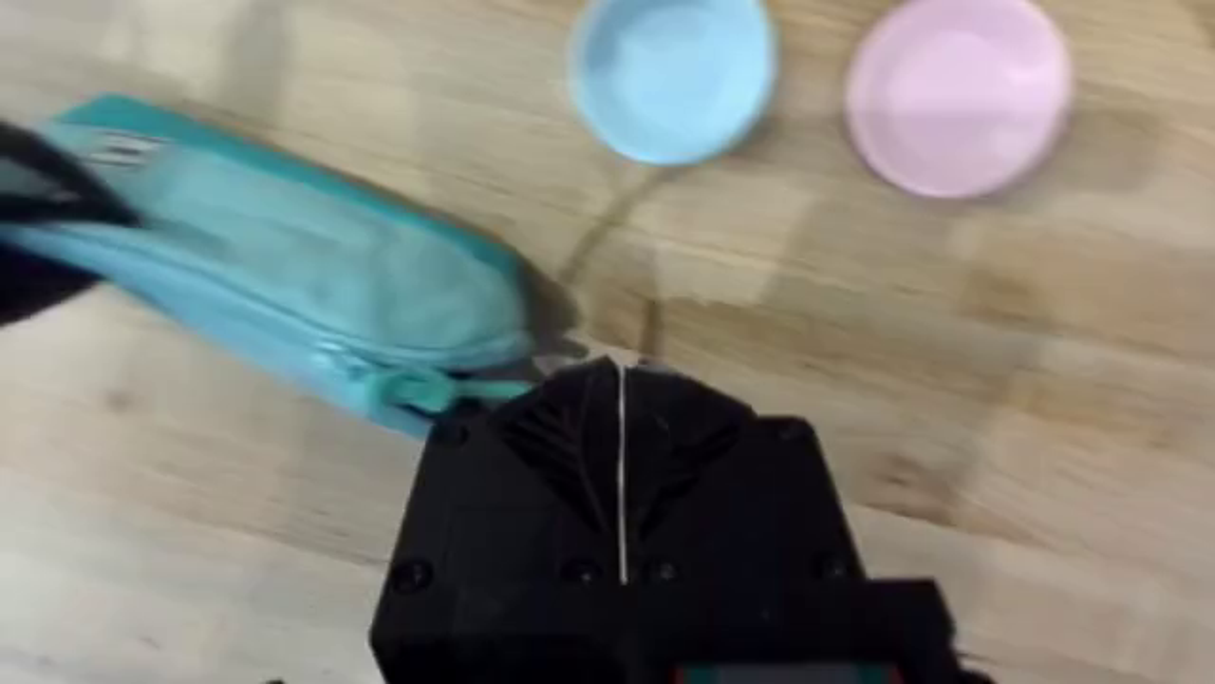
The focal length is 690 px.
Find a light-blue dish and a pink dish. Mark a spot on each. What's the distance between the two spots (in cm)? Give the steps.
Light-blue dish: at (672, 57), depth: about 28.0 cm
Pink dish: at (959, 78), depth: about 26.9 cm
Difference in the image plane: about 11.1 cm
Depth difference = 28.0 - 26.9 = 1.1 cm
Distance = sqrt(difference in the image plane^2 + depth difference^2) = sqrt(11.1^2 + 1.1^2) = 11.2 cm
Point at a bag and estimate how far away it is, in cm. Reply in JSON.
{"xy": [348, 291], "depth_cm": 24.5}
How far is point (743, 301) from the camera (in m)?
0.30
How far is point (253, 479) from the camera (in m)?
0.34
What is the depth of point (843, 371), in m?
0.30
